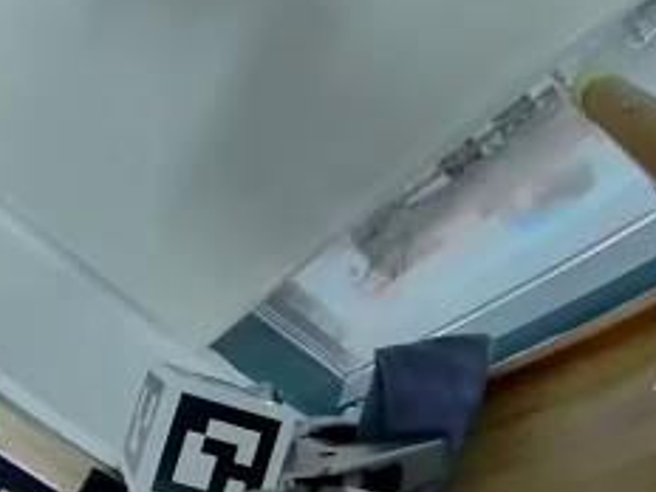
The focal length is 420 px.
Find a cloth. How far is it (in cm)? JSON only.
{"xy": [425, 391], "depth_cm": 28.4}
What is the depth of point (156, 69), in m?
0.407
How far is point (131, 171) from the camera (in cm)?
50.5
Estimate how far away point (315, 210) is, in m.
0.468
